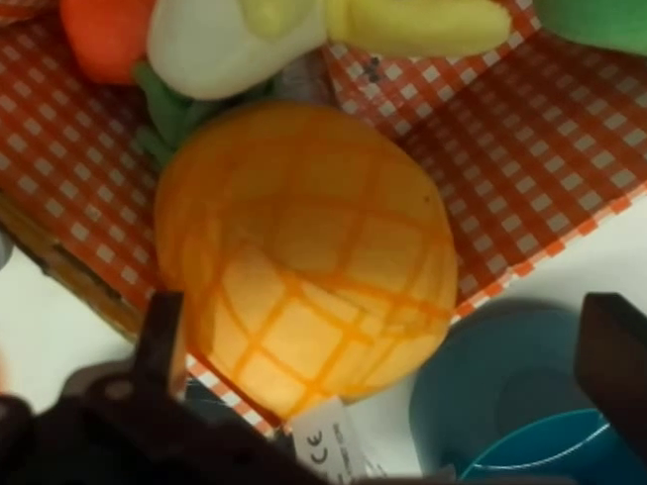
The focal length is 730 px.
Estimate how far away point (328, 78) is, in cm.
27.3
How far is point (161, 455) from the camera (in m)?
0.094
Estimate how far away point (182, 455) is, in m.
0.093
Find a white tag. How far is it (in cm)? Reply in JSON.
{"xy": [326, 446], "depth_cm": 19.0}
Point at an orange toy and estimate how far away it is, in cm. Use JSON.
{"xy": [304, 237], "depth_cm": 17.9}
